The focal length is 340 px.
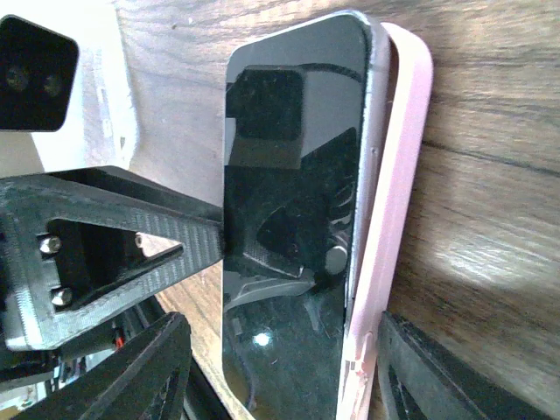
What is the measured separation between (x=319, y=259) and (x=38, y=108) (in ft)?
0.46

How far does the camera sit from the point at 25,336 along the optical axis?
0.419 ft

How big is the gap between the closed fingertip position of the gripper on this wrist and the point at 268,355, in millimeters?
37

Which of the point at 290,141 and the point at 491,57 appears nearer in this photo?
the point at 491,57

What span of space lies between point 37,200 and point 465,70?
5.53 inches

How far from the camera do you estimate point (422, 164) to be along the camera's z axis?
9.3 centimetres

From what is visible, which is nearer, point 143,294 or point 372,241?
point 372,241

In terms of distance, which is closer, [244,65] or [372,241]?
[372,241]

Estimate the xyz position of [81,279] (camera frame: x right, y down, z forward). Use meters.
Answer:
(-0.080, 0.028, 0.138)

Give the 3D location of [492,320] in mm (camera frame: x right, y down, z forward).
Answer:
(52, 27, 82)

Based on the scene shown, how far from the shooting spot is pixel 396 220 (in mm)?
90

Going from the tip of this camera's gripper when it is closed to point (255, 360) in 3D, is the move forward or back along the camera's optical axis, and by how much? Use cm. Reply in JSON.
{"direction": "forward", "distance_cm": 3.8}

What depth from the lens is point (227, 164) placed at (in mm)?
131

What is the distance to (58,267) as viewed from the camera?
0.430 feet

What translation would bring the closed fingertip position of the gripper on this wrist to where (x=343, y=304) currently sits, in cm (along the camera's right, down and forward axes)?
(1.7, -0.8, 0.1)

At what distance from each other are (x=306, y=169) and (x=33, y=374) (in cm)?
36.3

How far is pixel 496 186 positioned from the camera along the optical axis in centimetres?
7.9

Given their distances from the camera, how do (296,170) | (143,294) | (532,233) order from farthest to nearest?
(143,294)
(296,170)
(532,233)

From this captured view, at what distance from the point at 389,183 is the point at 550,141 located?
3.3cm

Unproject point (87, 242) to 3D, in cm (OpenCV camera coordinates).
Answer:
(-8.7, 1.5, 15.4)

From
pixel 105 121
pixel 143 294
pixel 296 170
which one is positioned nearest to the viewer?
pixel 296 170

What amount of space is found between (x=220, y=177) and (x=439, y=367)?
14.6 cm

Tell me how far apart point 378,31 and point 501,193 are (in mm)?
49

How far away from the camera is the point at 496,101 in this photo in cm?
7.8

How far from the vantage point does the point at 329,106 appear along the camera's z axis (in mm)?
92

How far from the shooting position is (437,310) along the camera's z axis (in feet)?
0.31

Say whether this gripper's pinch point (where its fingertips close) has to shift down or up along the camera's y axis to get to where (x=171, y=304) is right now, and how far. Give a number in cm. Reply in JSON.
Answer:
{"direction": "down", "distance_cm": 4.0}
